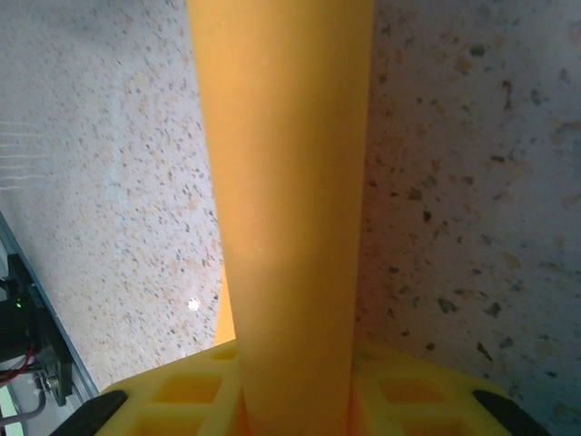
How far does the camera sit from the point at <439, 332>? 8.4 centimeters
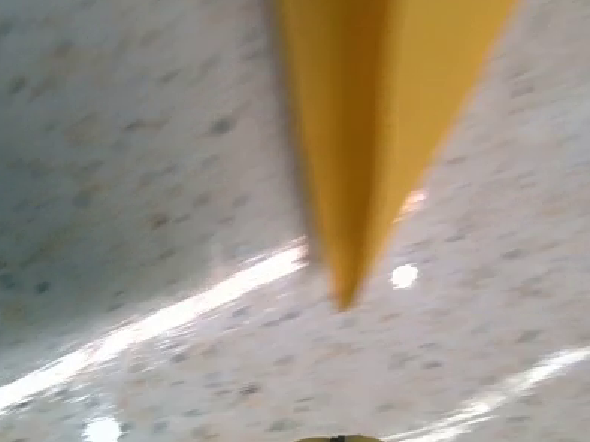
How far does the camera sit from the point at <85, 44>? 10.8 centimeters
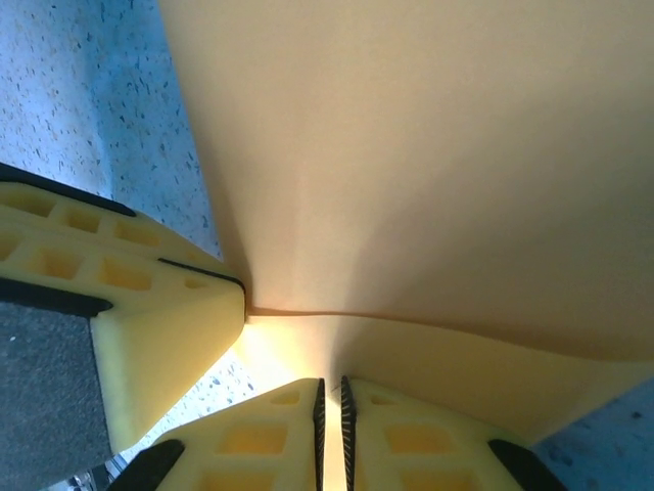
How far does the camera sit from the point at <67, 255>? 7.7 centimeters
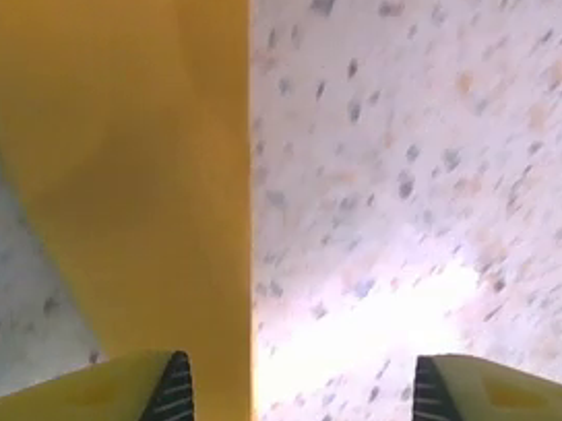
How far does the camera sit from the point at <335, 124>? 13.3 centimeters
